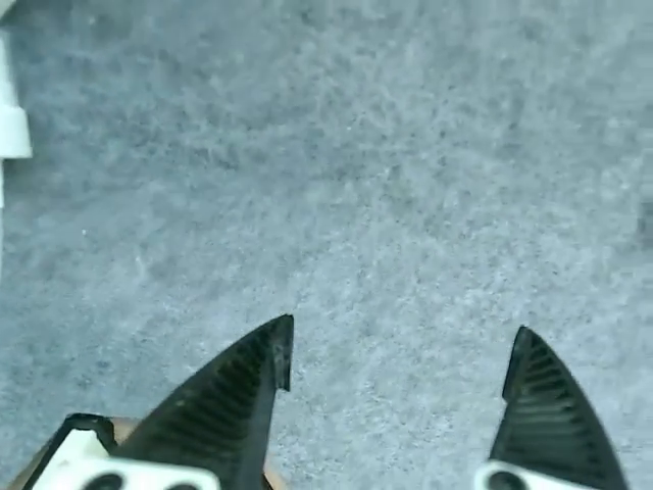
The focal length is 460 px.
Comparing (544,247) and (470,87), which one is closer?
(470,87)

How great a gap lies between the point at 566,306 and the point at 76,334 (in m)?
0.206

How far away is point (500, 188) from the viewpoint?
7.22 inches

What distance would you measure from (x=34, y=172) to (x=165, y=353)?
0.085 m

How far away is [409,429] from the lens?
214 millimetres

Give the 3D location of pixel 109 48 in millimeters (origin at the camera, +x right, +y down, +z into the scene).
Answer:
(-79, -68, 159)

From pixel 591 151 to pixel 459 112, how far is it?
0.183ft

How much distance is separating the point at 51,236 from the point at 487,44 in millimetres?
178

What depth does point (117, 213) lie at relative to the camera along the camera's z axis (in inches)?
6.90

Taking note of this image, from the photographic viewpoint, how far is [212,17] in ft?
0.520

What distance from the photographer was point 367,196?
7.10 inches

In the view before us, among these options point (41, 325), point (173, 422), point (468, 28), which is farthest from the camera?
point (41, 325)

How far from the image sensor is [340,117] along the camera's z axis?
0.561ft

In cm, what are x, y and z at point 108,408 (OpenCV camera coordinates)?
(-9.7, 6.9, 19.6)

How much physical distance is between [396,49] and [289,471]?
0.188 m

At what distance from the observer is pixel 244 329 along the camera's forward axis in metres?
0.193

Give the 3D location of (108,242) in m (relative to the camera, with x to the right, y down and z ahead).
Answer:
(-0.088, -0.001, 0.178)

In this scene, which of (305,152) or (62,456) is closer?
(305,152)

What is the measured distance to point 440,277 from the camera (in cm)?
19.3

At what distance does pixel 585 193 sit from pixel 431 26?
9.0 cm

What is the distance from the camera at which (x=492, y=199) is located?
0.605ft

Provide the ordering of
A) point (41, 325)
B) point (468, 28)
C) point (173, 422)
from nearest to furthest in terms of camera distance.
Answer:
point (173, 422), point (468, 28), point (41, 325)
